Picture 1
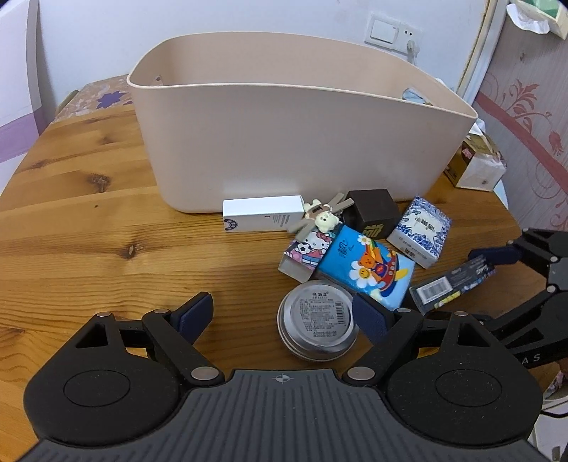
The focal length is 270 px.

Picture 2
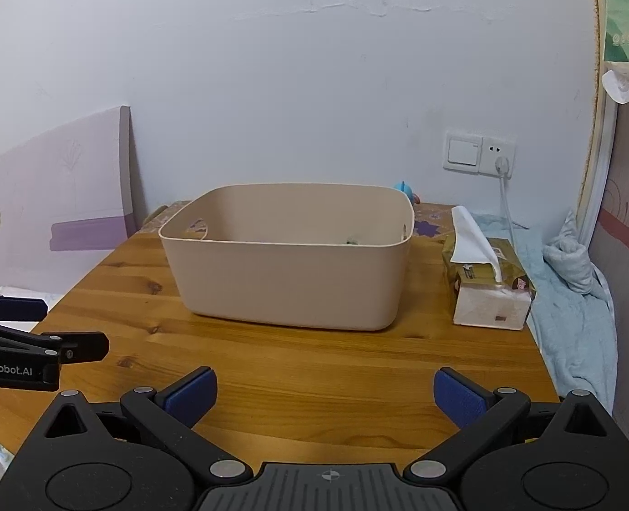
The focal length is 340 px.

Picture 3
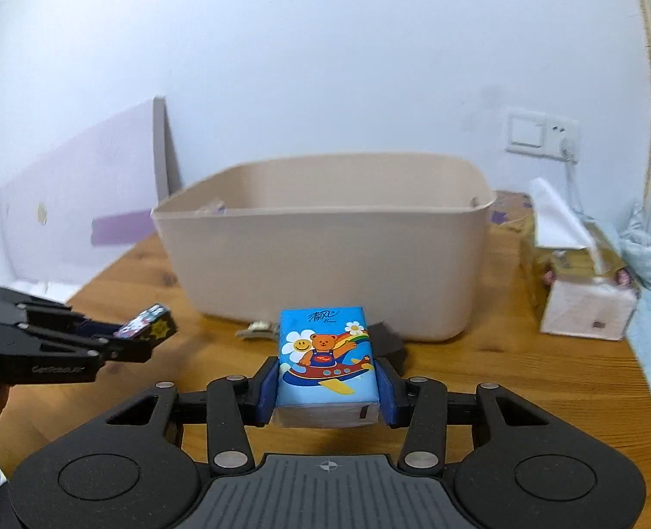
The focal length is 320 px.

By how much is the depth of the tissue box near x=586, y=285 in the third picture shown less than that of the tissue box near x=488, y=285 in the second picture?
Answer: 15 cm.
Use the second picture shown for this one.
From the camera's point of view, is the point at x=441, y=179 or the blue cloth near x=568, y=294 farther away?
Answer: The point at x=441, y=179.
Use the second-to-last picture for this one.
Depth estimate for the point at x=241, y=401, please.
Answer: Around 30 cm.
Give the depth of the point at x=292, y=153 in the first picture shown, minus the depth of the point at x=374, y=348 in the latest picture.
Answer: -4 cm.
